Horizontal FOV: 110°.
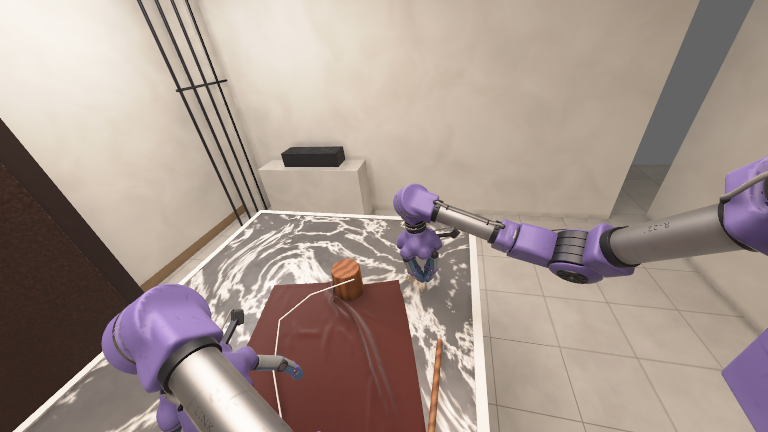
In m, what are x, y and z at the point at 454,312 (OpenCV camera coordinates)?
(0.217, 0.297, 0.842)

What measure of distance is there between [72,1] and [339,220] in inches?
83.40

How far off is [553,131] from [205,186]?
302.6cm

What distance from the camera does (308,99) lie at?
2369 mm

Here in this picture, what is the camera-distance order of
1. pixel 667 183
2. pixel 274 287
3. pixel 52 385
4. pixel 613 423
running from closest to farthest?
pixel 274 287, pixel 613 423, pixel 52 385, pixel 667 183

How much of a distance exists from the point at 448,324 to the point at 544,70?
1931mm

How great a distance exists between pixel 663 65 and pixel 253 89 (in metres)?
3.015

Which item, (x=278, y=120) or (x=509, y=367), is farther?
(x=278, y=120)

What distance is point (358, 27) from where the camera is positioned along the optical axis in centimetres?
199.1

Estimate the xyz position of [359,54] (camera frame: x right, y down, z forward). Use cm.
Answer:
(-18.7, -123.2, 208.7)

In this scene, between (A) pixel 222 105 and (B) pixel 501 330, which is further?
(A) pixel 222 105

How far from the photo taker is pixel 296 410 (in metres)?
0.654

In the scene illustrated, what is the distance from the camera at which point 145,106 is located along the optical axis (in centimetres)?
204.5

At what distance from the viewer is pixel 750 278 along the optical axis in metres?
1.490

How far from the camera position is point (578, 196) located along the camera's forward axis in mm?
2299

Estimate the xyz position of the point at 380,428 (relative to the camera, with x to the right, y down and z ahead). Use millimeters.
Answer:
(-8, 472, 608)

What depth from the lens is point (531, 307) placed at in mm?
1693

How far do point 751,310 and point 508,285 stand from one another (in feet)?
3.943

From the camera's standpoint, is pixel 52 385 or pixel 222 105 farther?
pixel 222 105

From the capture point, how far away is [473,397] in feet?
2.109

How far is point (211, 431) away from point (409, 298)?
0.700m

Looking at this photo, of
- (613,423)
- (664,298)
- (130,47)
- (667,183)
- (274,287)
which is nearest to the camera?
(274,287)

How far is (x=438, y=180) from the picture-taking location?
2.508 meters
